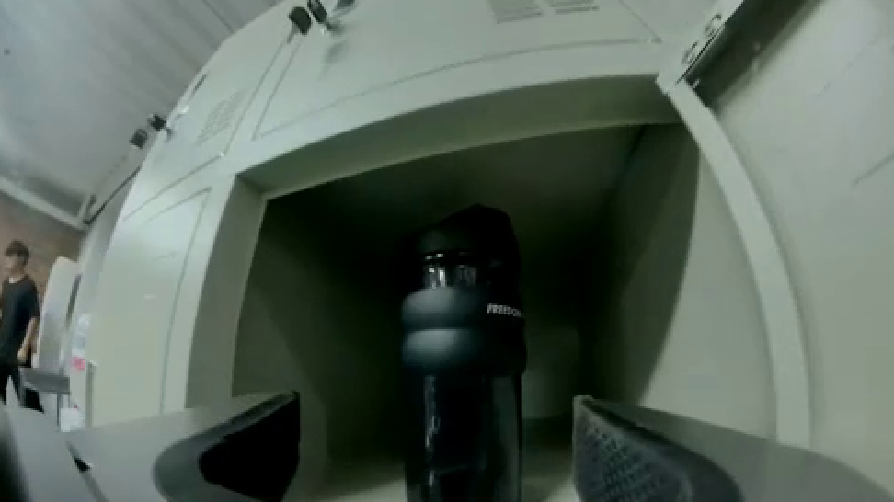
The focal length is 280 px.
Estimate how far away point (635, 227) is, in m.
0.189
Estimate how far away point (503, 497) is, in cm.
13.5
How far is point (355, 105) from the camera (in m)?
0.146
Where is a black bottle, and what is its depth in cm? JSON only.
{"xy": [464, 377], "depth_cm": 15.2}
